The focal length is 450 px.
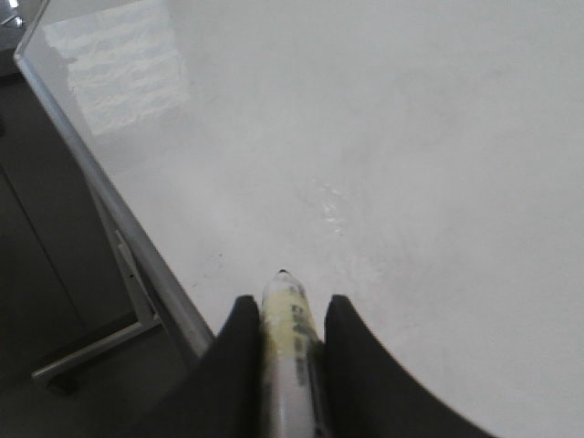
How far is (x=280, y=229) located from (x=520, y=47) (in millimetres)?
170

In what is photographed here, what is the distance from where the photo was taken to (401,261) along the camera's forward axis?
0.24 meters

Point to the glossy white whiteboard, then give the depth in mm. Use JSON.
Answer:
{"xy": [411, 156], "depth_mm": 251}

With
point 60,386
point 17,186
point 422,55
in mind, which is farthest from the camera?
point 60,386

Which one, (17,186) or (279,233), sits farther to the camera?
(17,186)

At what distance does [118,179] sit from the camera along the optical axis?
425 millimetres

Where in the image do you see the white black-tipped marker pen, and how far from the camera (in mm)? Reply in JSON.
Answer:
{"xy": [290, 343], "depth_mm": 91}

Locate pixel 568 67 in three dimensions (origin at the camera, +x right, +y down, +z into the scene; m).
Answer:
(0.130, -0.067, 0.214)

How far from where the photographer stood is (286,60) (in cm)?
33.0

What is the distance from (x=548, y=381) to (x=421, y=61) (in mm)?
178

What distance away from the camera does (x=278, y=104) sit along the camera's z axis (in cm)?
32.4

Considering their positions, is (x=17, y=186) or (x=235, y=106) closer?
(x=235, y=106)

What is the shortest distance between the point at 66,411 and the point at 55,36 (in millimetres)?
1112

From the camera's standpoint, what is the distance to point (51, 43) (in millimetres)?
606

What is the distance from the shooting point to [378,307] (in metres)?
0.24

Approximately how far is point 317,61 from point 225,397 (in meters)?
0.28

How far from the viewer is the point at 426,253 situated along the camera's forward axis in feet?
0.76

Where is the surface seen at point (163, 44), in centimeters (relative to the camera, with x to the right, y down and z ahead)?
(-12.9, -16.1, 44.0)

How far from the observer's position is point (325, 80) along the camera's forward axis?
30.2cm
